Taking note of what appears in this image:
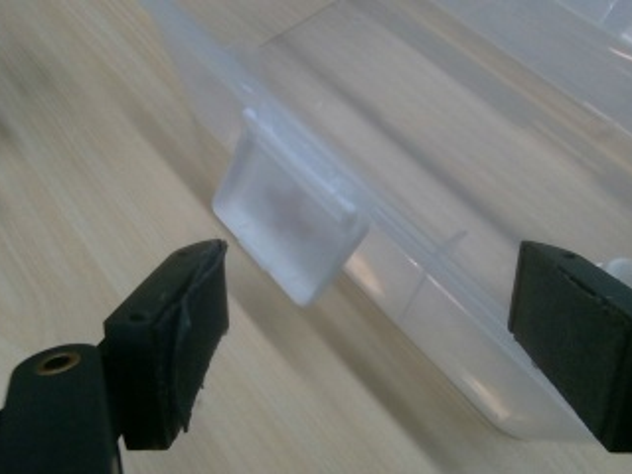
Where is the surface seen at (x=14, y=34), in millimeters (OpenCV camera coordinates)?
(-224, -151, 324)

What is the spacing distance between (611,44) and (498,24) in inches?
3.32

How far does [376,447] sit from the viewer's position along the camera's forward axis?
0.205 metres

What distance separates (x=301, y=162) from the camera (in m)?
0.157

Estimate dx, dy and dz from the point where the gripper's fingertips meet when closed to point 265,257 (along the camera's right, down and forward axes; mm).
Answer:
(-34, 0, 75)

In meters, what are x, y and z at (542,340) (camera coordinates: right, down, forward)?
(0.048, 0.022, 0.089)

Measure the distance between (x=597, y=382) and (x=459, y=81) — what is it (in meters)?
0.270

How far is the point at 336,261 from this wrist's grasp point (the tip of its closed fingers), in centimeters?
5.8

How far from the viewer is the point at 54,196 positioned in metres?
0.266

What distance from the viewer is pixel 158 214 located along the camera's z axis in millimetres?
259

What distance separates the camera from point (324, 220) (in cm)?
16.8

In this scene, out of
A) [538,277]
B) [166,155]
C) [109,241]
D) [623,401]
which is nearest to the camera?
[623,401]

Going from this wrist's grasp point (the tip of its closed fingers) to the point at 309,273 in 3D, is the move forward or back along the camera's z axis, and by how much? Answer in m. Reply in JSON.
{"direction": "forward", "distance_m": 0.067}

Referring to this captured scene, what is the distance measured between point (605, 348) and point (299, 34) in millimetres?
309

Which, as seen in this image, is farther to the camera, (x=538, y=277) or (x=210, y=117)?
(x=210, y=117)

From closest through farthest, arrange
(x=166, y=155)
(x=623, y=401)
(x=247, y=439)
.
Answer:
(x=623, y=401) < (x=247, y=439) < (x=166, y=155)

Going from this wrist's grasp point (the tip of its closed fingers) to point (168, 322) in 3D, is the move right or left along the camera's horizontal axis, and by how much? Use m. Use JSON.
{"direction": "left", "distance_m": 0.036}

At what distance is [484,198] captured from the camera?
0.261m

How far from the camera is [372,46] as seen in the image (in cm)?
31.4

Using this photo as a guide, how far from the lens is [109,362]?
68mm

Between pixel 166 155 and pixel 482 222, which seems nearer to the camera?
pixel 482 222

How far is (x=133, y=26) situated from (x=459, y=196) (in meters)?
0.271

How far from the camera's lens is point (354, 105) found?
29.2 centimetres

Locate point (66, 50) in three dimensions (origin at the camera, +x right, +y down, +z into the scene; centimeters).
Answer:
(-18.2, -13.7, 31.7)

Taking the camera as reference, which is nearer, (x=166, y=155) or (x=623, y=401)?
(x=623, y=401)

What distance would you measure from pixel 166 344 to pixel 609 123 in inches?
12.71

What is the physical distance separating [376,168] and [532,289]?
0.614 feet
